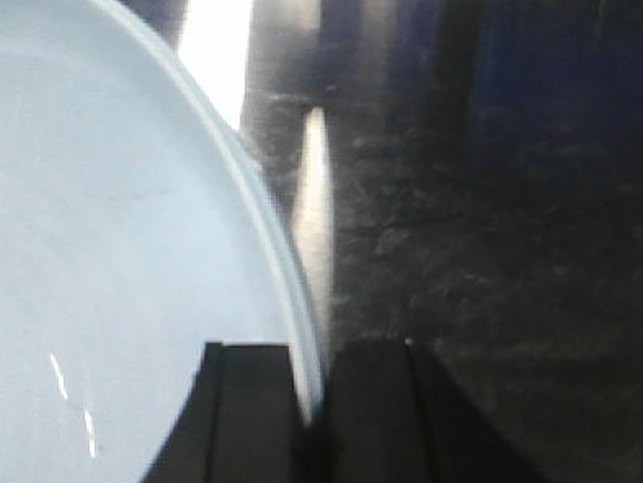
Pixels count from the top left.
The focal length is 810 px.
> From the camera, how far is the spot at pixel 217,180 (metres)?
0.144 m.
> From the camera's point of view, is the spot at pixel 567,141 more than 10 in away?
Yes.
